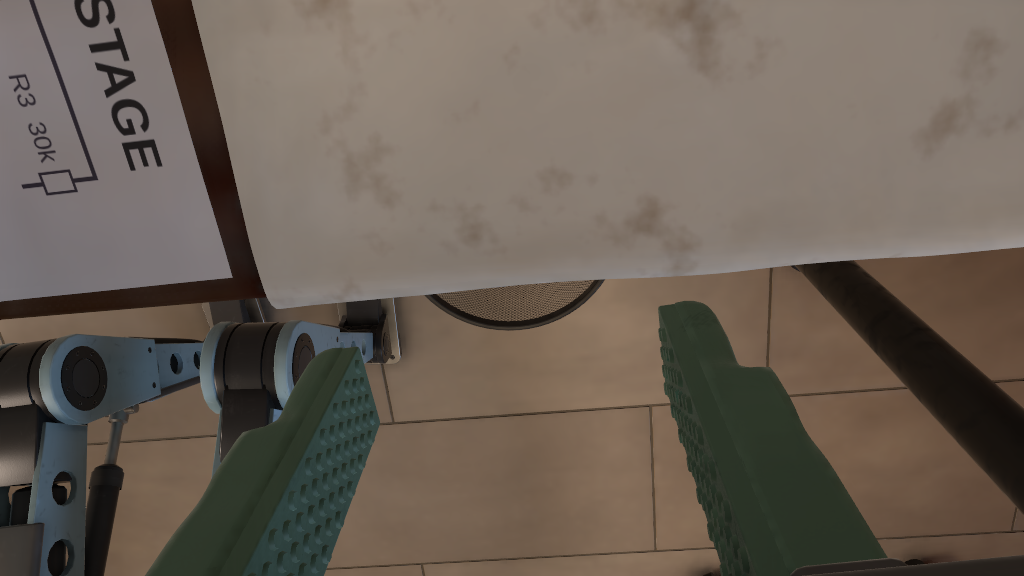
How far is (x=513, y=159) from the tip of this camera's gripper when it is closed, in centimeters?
17.0

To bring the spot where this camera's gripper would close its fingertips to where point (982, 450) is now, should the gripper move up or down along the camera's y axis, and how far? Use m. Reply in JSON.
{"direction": "down", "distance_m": 0.123}

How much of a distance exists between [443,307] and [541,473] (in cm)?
55.8

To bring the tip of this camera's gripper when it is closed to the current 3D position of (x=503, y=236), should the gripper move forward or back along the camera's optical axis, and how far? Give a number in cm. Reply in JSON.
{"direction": "forward", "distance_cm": 16.8}

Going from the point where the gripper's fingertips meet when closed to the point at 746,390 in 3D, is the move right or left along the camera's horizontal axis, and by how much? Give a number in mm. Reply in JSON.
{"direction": "right", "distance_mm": 36}

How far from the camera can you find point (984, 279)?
43.75 inches

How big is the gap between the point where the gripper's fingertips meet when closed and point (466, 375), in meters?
1.071

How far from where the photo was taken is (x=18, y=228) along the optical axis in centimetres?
32.8

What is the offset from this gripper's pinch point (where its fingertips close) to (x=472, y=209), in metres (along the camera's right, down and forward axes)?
(-0.018, -0.052, 0.164)

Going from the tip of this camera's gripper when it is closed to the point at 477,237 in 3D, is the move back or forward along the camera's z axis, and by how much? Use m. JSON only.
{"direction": "forward", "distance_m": 0.169}

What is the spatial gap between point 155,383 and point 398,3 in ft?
2.382

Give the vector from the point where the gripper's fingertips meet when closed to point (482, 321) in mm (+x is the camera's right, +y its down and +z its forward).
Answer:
(-36, 23, 702)

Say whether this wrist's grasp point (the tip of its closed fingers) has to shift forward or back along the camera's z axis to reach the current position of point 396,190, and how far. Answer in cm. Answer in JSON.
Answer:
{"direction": "forward", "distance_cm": 16.2}

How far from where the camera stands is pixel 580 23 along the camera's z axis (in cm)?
28.4

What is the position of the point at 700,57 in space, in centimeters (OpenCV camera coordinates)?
(7.6, -9.3, 28.7)

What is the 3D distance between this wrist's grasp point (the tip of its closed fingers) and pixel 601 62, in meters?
0.179

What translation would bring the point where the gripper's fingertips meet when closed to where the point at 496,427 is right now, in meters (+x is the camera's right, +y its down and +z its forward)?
(-0.028, 0.229, 1.099)

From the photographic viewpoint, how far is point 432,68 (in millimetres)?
293

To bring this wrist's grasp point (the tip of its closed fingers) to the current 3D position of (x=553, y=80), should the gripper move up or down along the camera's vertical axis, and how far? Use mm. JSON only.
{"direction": "up", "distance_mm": 102}

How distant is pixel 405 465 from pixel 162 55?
1.080m
